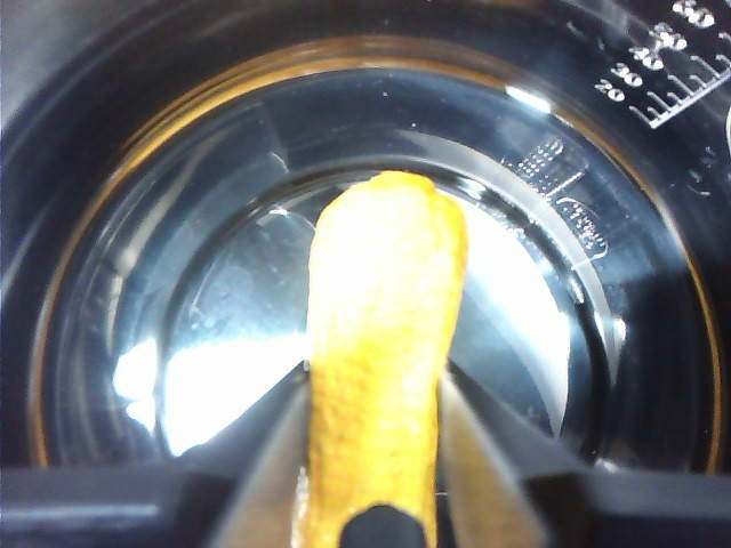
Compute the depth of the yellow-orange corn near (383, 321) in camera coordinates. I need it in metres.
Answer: The yellow-orange corn near (383, 321) lies at roughly 0.113 m from the camera.
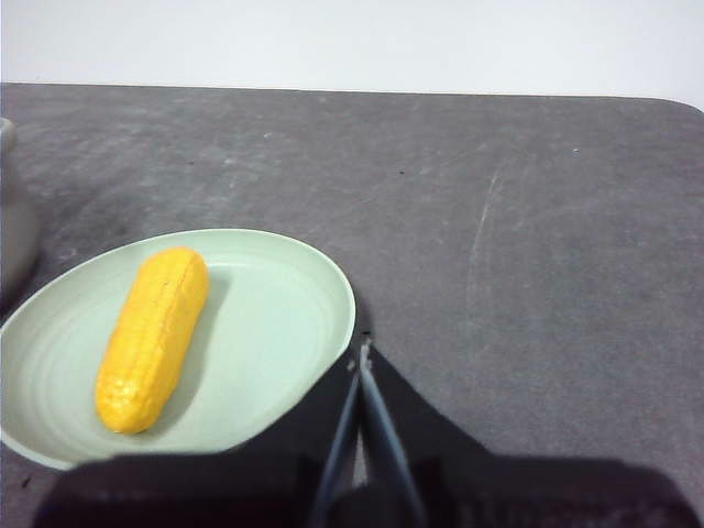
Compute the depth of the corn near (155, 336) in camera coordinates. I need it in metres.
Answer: The corn near (155, 336) lies at roughly 0.256 m from the camera.
